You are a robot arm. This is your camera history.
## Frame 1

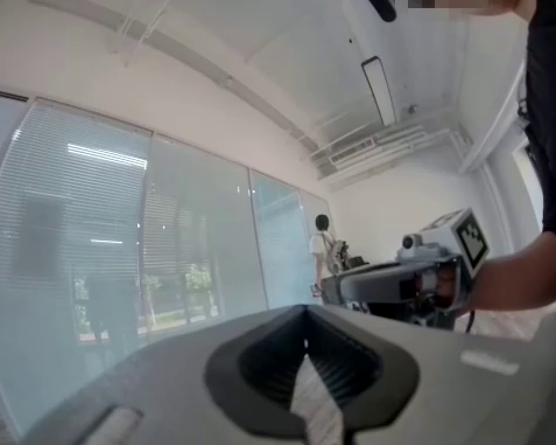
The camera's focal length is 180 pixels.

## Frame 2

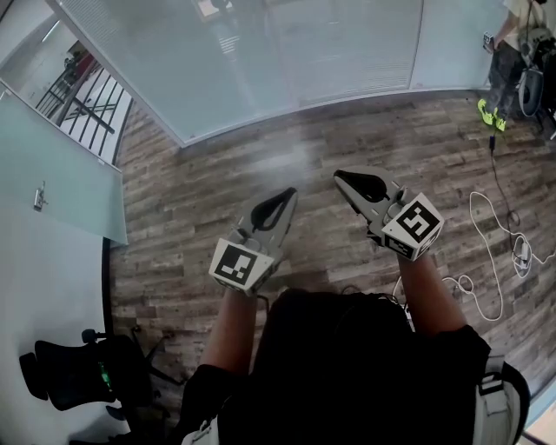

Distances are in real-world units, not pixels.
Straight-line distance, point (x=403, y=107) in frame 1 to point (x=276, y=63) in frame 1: 207 centimetres.
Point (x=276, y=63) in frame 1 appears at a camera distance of 162 centimetres.
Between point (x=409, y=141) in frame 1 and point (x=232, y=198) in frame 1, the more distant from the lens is point (x=409, y=141) in frame 1.
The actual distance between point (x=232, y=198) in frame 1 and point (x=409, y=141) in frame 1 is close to 298 centimetres.
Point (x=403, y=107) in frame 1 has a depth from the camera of 207 centimetres.
